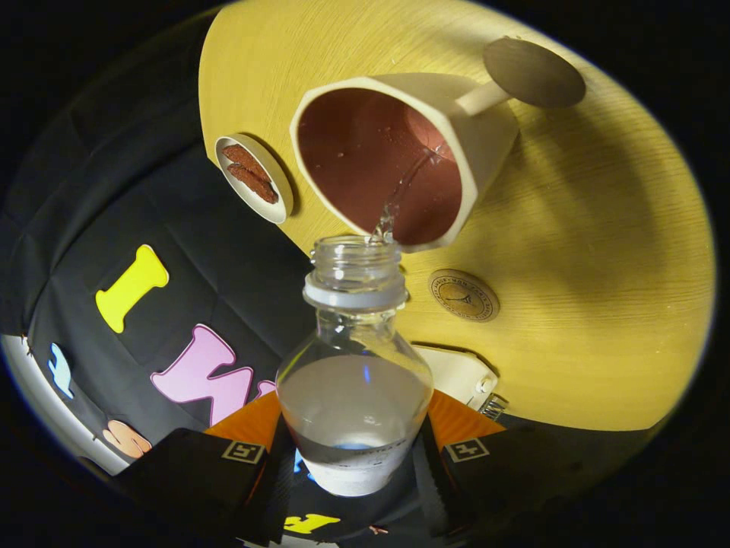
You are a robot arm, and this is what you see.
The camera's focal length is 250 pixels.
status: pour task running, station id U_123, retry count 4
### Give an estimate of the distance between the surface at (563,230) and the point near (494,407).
52.4 cm

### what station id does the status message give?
U_123

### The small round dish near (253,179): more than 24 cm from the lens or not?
yes

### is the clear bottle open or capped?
open, no cap on

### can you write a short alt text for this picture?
a gripper holds a clear bottle while liquid pours near its mouth from a cream cup with a reddish inside.

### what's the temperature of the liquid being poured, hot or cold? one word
unknown

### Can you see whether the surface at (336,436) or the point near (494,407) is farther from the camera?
the point near (494,407)

